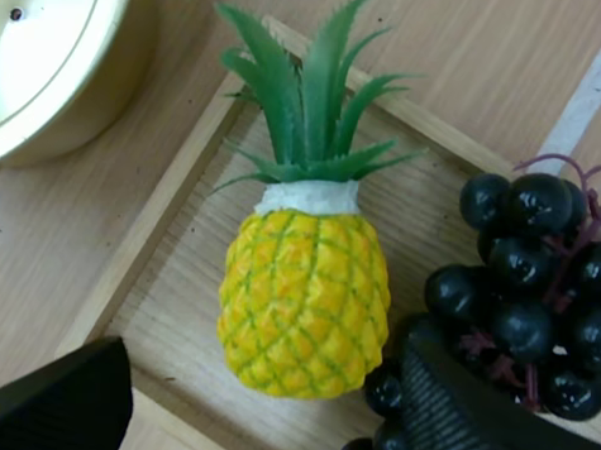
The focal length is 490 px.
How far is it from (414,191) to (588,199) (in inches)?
2.52

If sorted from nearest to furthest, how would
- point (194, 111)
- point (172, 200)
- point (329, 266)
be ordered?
point (329, 266), point (172, 200), point (194, 111)

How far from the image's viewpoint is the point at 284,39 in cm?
19.2

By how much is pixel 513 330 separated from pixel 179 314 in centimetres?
13.2

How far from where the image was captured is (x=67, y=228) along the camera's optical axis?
0.22 m

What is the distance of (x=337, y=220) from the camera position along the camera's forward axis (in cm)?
15.6

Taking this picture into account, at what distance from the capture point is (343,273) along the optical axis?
15.0 centimetres

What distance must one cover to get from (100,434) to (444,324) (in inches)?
4.36

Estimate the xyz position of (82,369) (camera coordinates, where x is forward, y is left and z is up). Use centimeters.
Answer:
(9.6, 4.2, -2.8)

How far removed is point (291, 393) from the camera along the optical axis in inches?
6.03

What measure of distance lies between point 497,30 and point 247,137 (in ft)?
0.38

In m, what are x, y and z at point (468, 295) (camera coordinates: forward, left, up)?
(0.163, -0.057, -0.024)

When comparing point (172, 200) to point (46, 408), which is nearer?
point (46, 408)

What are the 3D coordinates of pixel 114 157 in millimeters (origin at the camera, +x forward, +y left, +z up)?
(222, 83, 30)

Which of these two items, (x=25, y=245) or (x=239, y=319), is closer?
(x=239, y=319)

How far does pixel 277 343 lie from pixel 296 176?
0.05 metres

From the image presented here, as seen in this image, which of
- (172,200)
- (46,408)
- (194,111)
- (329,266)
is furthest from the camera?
(194,111)

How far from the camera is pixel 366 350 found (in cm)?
15.6

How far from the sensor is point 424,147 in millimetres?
200

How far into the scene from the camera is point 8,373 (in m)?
0.23

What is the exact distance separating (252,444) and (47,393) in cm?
13.5

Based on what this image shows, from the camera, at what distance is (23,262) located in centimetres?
22.6

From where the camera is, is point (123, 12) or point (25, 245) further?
point (25, 245)
